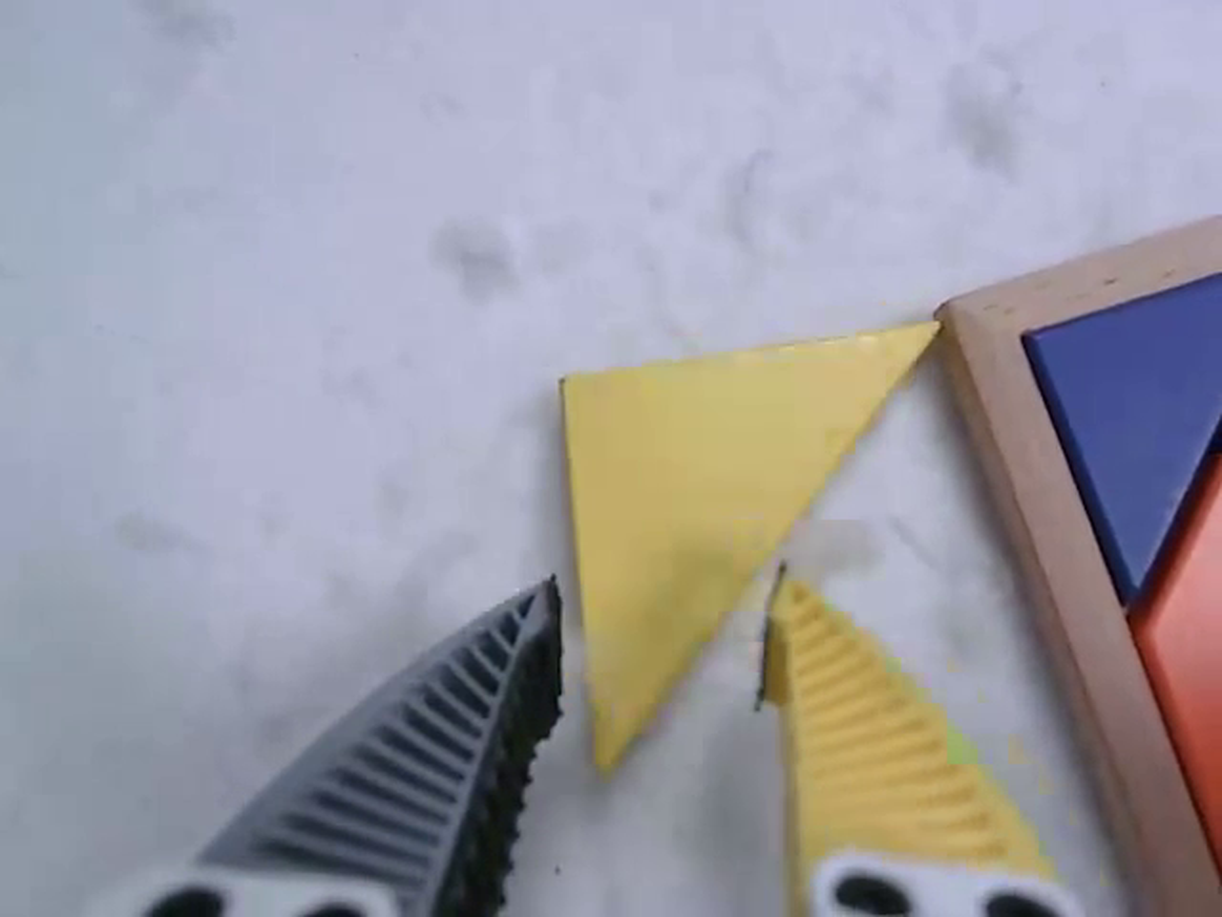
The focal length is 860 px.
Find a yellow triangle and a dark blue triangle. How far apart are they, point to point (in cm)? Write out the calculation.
Yellow triangle: pixel (697, 457), depth ≈ 15.6 cm
Dark blue triangle: pixel (1131, 373), depth ≈ 15.1 cm
Offset in the image plane ≈ 7.7 cm
Depth offset = 15.6 - 15.1 = 0.5 cm
Total distance = sqrt(offset in the image plane^2 + depth offset^2) = sqrt(7.7^2 + 0.5^2) = 7.7 cm
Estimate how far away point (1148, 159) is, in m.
0.162
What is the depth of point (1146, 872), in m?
0.141
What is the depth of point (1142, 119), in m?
0.164
